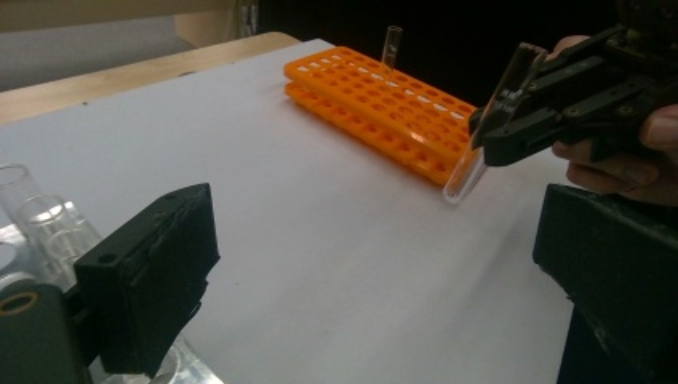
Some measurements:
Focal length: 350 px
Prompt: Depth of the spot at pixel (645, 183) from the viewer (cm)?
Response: 22 centimeters

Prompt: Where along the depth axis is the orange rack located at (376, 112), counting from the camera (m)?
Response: 0.37 meters

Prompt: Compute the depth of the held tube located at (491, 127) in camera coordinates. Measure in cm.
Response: 20 centimeters

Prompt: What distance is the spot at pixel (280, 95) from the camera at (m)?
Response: 0.45 meters

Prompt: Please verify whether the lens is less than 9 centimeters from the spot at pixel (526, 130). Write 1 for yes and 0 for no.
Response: 0

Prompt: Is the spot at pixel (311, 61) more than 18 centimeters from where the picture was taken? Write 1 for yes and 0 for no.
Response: 1

